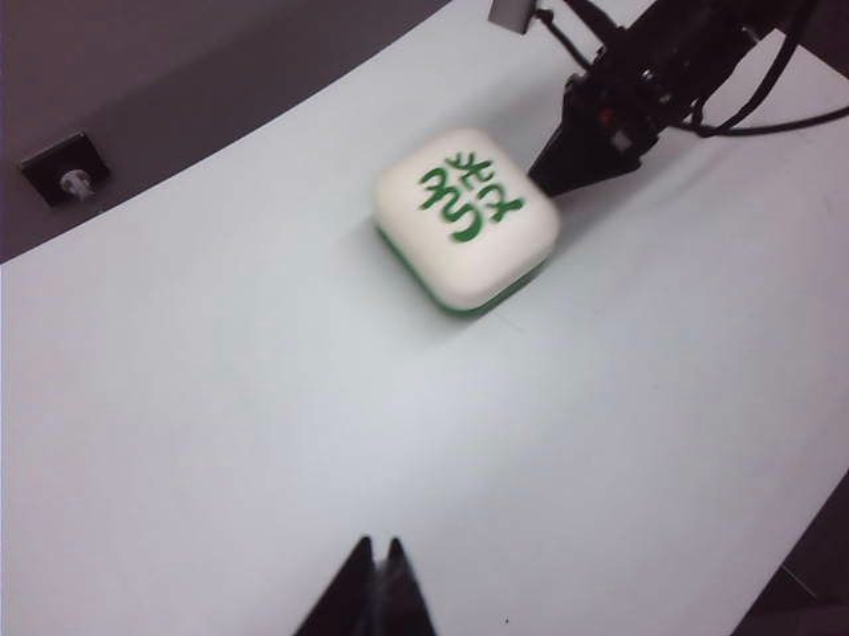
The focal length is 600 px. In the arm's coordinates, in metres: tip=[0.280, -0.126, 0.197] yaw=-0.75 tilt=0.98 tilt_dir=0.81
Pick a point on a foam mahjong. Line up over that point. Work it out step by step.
Foam mahjong: pixel (466, 219)
Where the gripper would land: (409, 610)
Error right in the picture ≈ 0.026 m
Error up in the picture ≈ 0.202 m
Picture right, in the arm's axes = (cos(yaw), sin(yaw)) = (cos(-0.75), sin(-0.75)) = (0.732, -0.682)
Picture up, in the arm's axes = (-sin(yaw), cos(yaw)) = (0.682, 0.732)
Move = error right · picture right + error up · picture up = 0.026 · (0.732, -0.682) + 0.202 · (0.682, 0.732) = (0.157, 0.130) m
New position = tip + move = (0.280, -0.126) + (0.157, 0.130) = (0.437, 0.004) m
Length of the move = √(0.157² + 0.130²) = 0.204 m
Lined up before moving (within 0.02 m)? 0.204 ≥ 0.02, so no
